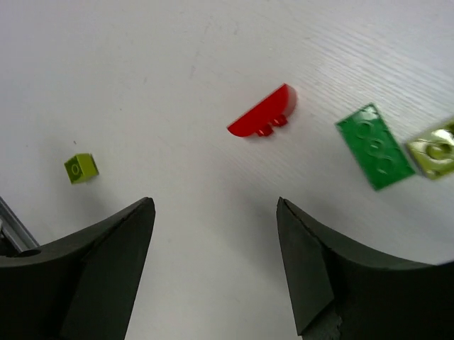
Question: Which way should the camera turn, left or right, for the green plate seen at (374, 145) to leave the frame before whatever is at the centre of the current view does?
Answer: left

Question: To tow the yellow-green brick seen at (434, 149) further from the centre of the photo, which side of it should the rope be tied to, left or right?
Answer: right

